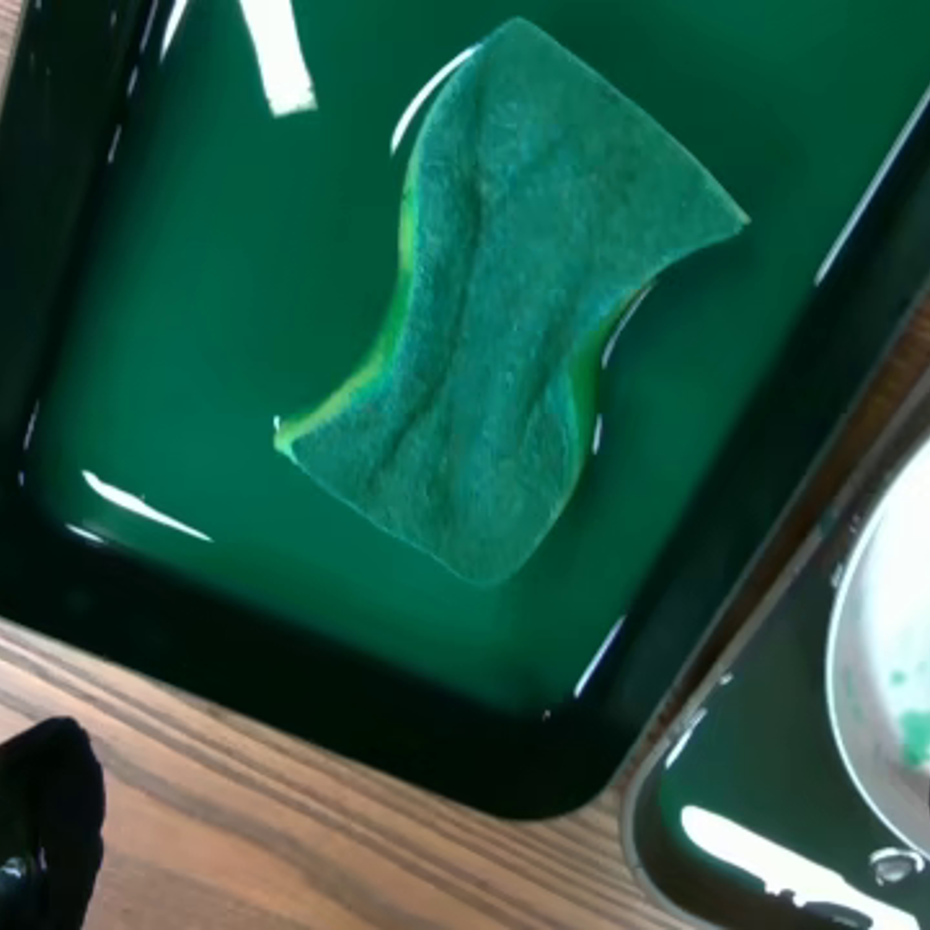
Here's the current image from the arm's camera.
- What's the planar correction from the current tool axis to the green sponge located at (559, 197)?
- To line the gripper up with the green sponge located at (559, 197) in its own frame, it should move 1 cm to the right and 5 cm up.
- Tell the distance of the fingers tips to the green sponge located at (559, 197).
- The distance from the fingertips to the green sponge located at (559, 197) is 12 cm.
